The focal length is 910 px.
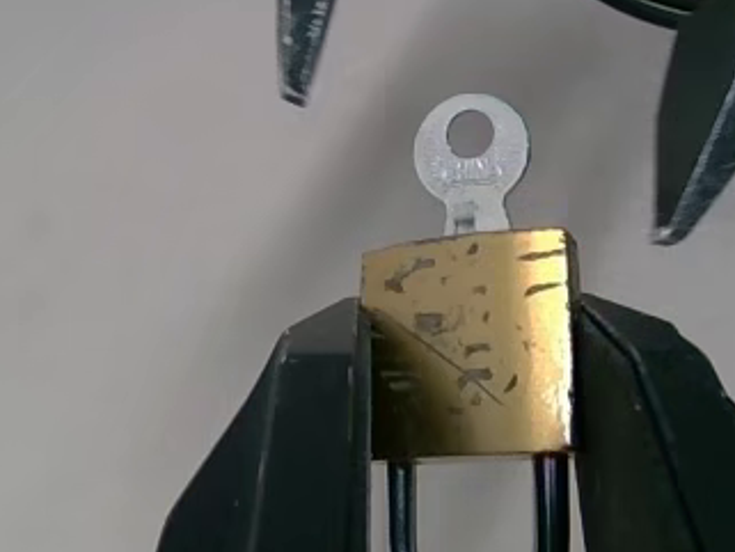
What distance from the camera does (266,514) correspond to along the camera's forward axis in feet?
0.216

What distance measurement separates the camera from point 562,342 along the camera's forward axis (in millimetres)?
92

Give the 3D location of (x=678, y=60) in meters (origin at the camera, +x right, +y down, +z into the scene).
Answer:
(0.053, -0.037, 0.153)

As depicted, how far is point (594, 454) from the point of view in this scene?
8.7 centimetres

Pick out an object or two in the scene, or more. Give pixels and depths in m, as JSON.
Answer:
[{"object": "small silver key", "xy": [472, 152], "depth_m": 0.113}, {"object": "brass padlock", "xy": [472, 342], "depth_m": 0.093}]

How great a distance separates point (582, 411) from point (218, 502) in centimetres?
3.9

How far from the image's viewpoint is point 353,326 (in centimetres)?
9.2

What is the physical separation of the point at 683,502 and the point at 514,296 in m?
0.034

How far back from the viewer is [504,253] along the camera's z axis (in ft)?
0.314

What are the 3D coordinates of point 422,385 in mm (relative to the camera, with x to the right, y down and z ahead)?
(6, 11, 93)

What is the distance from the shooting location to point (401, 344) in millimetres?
95

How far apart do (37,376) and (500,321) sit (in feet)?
0.739

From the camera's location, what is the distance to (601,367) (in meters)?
0.086

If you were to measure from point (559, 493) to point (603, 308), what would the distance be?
0.77 inches

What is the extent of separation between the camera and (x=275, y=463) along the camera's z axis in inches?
2.76
